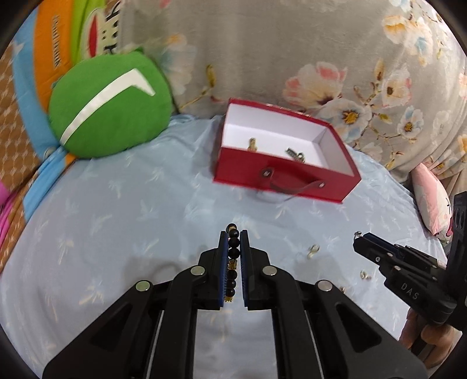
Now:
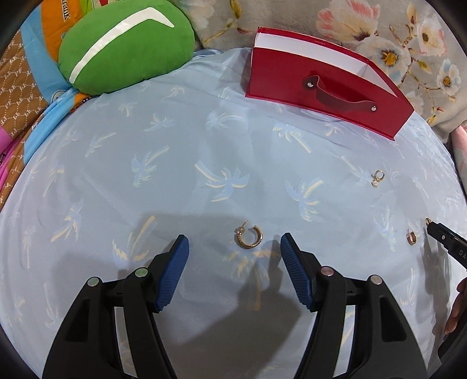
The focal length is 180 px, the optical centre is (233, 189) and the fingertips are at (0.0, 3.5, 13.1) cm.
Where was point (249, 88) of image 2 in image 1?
[216, 174]
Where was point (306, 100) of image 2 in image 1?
[263, 184]
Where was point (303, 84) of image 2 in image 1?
[260, 174]
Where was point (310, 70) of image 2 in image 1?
[266, 163]
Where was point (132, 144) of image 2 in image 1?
[128, 231]
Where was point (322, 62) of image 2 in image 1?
[276, 157]
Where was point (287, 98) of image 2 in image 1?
[247, 182]
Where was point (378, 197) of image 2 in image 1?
[312, 266]
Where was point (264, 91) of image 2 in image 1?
[228, 177]
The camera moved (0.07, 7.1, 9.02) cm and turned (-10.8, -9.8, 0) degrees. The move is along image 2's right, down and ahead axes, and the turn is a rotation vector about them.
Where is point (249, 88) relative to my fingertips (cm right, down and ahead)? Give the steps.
Match in image 1: (216, 174)
Lens distortion: too large to triangulate
Depth ≈ 26.8 cm
Right of the camera ≈ 2.7 cm
Down from the camera ≈ -17.0 cm
Offset = (right, down, depth) - fingertips = (2.7, -17.0, 26.8) - (0.0, 3.5, 13.1) = (2.7, -20.5, 13.7) cm
Would closing now pinch that exact spot? no
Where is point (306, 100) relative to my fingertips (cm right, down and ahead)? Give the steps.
Match in image 1: (263, 184)
Lens distortion: too large to triangulate
Depth ≈ 25.6 cm
Right of the camera ≈ 12.2 cm
Down from the camera ≈ -14.9 cm
Offset = (right, down, depth) - fingertips = (12.2, -14.9, 25.6) - (0.0, 3.5, 13.1) = (12.2, -18.4, 12.5) cm
Would closing now pinch that exact spot? no
